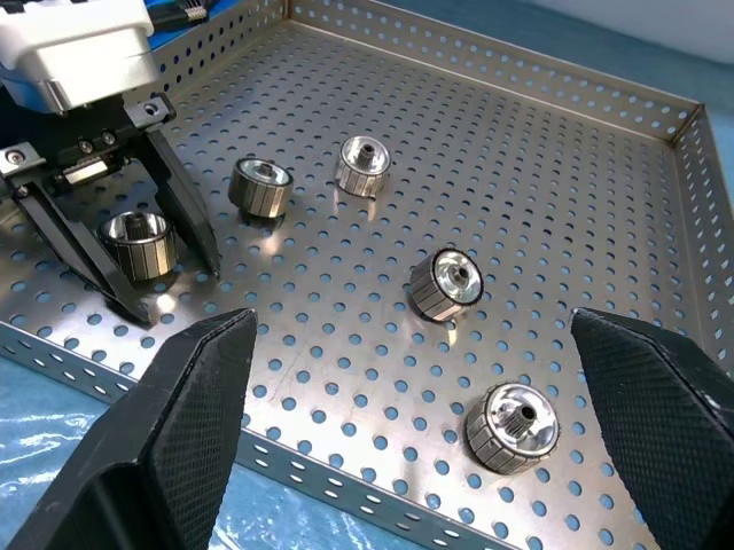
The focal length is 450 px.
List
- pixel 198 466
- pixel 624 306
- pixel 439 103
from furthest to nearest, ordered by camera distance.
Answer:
pixel 439 103
pixel 624 306
pixel 198 466

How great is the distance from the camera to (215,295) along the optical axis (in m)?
0.239

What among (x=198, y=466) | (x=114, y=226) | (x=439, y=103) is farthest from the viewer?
(x=439, y=103)

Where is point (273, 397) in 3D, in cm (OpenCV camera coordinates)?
(-3.9, 5.7, 21.0)

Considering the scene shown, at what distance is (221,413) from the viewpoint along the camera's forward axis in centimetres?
7.9

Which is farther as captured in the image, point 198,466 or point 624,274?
point 624,274

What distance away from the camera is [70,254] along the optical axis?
203 millimetres

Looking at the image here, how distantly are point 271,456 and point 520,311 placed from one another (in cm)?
16.6

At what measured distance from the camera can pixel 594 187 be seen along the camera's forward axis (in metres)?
0.364

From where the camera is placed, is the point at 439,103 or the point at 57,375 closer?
the point at 57,375

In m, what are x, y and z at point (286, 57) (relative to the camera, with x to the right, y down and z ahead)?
(-0.065, -0.197, 0.407)

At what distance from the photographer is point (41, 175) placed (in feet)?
0.637

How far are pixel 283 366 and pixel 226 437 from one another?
0.465ft

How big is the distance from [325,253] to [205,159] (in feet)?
0.365

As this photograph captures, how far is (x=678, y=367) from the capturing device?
6.9 cm

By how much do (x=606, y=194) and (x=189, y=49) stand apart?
13.43 inches

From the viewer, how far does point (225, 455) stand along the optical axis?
79mm

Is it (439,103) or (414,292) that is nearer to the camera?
(414,292)

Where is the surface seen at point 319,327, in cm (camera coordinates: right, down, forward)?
(-2.0, 2.7, 23.8)

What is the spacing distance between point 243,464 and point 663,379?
160 millimetres

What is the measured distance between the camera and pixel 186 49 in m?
0.328

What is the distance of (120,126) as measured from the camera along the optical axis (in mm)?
209

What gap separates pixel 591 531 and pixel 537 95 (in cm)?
38.1
